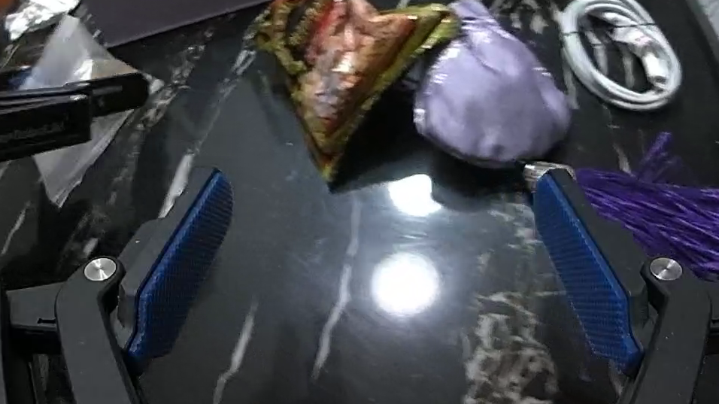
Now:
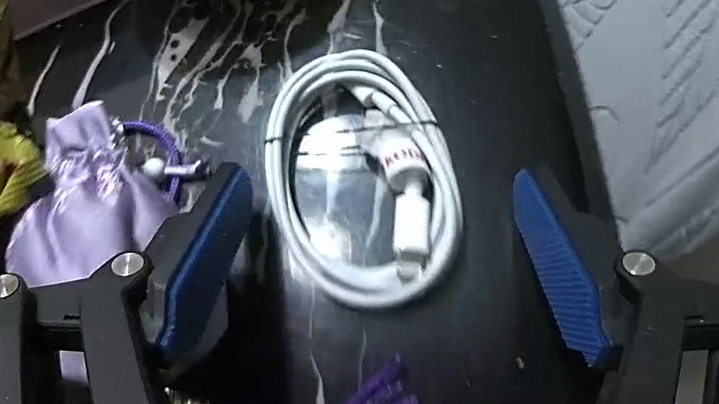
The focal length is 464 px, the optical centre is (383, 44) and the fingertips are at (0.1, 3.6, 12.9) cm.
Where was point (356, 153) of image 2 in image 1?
[608, 47]
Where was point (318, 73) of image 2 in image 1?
[585, 4]
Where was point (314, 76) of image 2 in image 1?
[583, 6]
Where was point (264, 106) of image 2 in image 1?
[549, 25]
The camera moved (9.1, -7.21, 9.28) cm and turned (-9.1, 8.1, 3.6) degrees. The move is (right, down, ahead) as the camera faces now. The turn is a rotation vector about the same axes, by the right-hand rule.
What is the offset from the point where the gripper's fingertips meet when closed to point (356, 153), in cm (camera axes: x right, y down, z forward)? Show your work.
In image 1: (608, 47)
Lens distortion: large, but it has little effect on this depth
With the camera's turn undone = (608, 47) rotated by (9.1, -8.1, -3.6) degrees = (532, -37)
Parallax in y = -37 - 153 = -190 px
Pixels from centre = -37 - 44 = -81 px
Depth = (focal length * move down - pixels from centre * move ahead) / parallax = (464 * (-7.21) - (-81) * 9.28) / (-190) = (-3345.44 - (-751.68)) / (-190) = -2593.76 / (-190) = 13.7 cm
Right of the camera = (x - centre x) * depth / focal length = (356 - 383) * 13.7 / 464 = -0.8 cm
Down from the camera = (y - centre y) * depth / focal length = (153 - 44) * 13.7 / 464 = 3.2 cm
Offset = (right, down, depth) - fingertips = (-0.8, 3.2, 13.7) - (0.1, 3.6, 12.9) = (-0.9, -0.4, 0.8) cm
Is that point where the fingertips would close? maybe
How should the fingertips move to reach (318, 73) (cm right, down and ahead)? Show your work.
In image 1: (585, 4)
Lens distortion: too large to triangulate
Estimated depth ~ 13.9 cm
Right of the camera = (x - centre x) * depth / focal length = (318 - 383) * 13.9 / 464 = -1.9 cm
Down from the camera = (y - centre y) * depth / focal length = (73 - 44) * 13.9 / 464 = 0.9 cm
Offset = (right, down, depth) - fingertips = (-1.9, 0.9, 13.9) - (0.1, 3.6, 12.9) = (-2.0, -2.7, 1.0) cm
Is that point where the fingertips would close? no
